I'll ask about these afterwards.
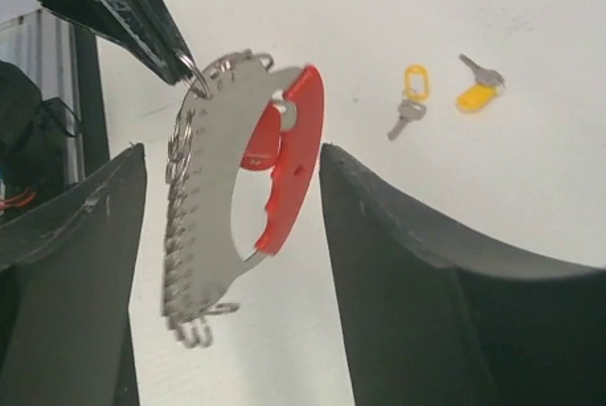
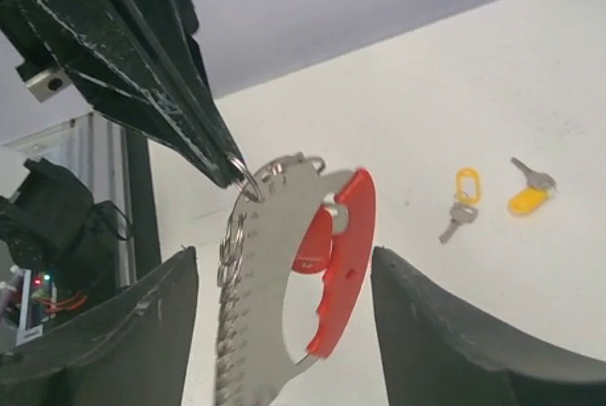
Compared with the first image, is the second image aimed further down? No.
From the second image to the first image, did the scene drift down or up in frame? Up.
